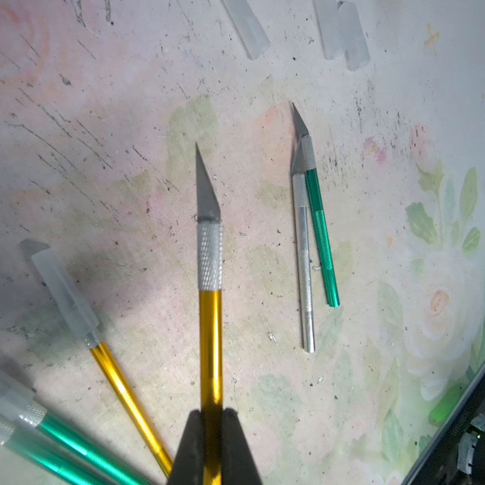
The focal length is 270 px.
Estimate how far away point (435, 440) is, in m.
0.267
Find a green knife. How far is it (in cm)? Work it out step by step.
Location: (305, 140)
Opposite edges: (299, 114), (333, 306)
Span in pixels = √((333 − 299)² + (306 − 114)²) = 195 px
Real span ≈ 12.5 cm
Depth = focal length × real span / span in pixels = 270 × 12.5 / 195 = 17.3 cm
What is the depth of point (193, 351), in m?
0.157
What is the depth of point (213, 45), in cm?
15.3
